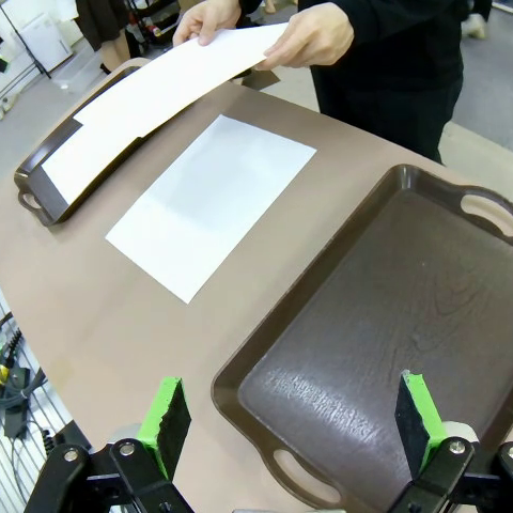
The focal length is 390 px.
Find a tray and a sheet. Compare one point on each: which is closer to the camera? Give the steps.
Tray: at (421, 288), depth: about 42.3 cm
Sheet: at (182, 229), depth: about 59.5 cm
Depths: 42.3 < 59.5
Closer: tray
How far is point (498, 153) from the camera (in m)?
1.479
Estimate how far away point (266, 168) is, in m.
0.592
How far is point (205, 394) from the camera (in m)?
0.459
